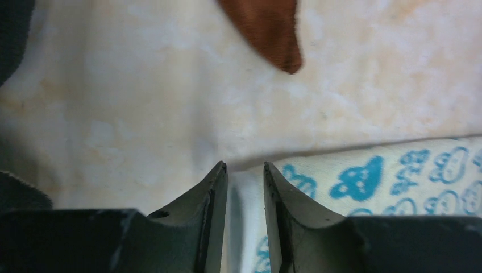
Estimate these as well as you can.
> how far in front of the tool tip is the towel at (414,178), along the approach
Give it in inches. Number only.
2.4
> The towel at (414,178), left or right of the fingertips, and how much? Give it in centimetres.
right: 19.1
